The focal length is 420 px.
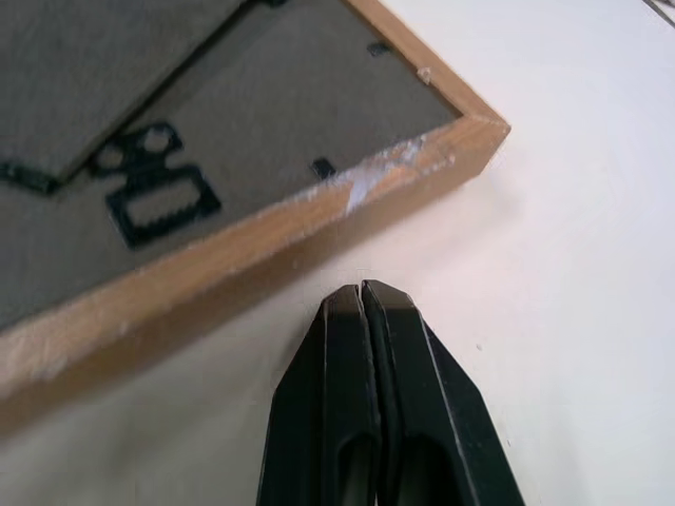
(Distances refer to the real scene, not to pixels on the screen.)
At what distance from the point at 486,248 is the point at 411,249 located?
2.3cm

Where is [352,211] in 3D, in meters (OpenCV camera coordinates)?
(0.005, -0.009, 0.093)

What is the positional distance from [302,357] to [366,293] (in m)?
0.025

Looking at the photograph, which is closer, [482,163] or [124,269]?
[124,269]

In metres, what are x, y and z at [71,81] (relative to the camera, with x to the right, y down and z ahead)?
(-0.071, -0.046, 0.111)

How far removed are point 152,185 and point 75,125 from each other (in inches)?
1.11

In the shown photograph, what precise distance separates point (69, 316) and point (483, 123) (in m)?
0.107

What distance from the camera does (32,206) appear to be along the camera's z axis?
8.9cm

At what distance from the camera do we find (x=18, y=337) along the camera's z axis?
0.070 metres

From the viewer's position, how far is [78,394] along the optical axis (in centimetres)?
8.0

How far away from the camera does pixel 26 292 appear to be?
0.080 m

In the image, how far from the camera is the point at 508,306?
0.114 meters

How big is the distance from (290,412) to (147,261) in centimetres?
4.5

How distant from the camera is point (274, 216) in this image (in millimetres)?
88

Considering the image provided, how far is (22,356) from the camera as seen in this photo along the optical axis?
69 millimetres

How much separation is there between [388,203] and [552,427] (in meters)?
0.067

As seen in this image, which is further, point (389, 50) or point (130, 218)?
point (389, 50)

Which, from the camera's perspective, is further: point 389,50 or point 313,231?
point 389,50

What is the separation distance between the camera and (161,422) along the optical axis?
9.0 centimetres

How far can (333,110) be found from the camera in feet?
0.370

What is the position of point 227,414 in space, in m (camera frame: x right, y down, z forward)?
(-0.023, 0.036, 0.092)
